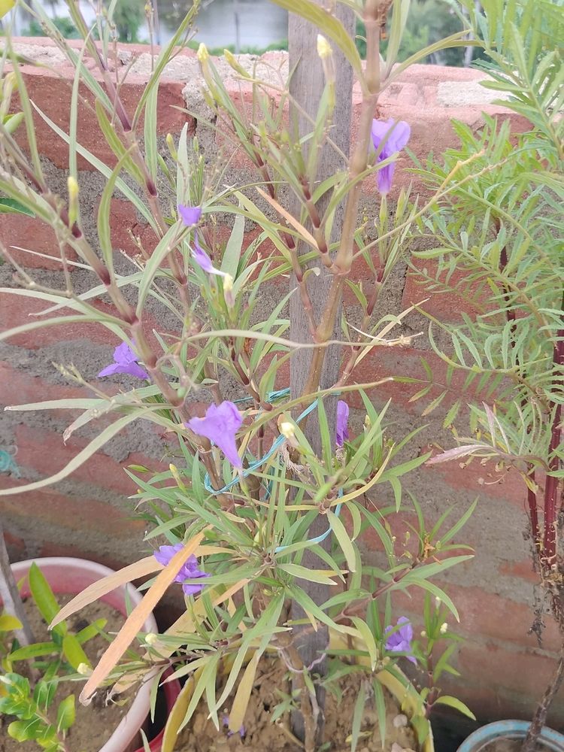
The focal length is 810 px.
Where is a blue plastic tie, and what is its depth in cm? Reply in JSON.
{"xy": [268, 456], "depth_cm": 76.4}
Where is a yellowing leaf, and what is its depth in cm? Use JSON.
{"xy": [137, 618], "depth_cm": 72.6}
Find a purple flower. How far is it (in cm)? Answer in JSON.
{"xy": [389, 147], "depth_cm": 67.4}
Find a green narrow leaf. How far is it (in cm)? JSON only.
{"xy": [151, 131], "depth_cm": 71.4}
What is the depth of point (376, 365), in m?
1.124
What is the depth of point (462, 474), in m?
1.184
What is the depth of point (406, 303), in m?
1.064
